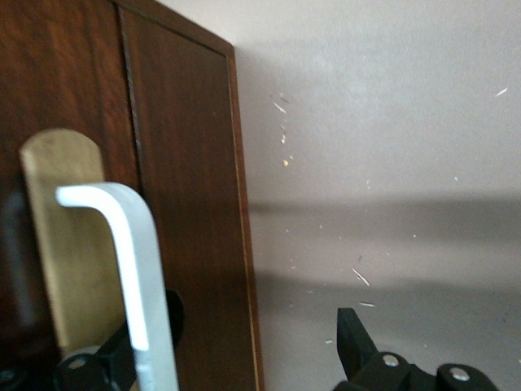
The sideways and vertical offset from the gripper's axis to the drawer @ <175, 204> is 38 mm left and 58 mm up.
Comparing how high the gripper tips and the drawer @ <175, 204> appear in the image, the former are lower.
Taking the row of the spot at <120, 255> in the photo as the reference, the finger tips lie below it.
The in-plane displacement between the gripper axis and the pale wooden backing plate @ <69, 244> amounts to 59 mm left and 50 mm up.
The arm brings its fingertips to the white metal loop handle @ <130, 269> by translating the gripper 33 mm left, 44 mm up and 57 mm back.
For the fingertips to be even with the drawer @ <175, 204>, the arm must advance 15 mm.
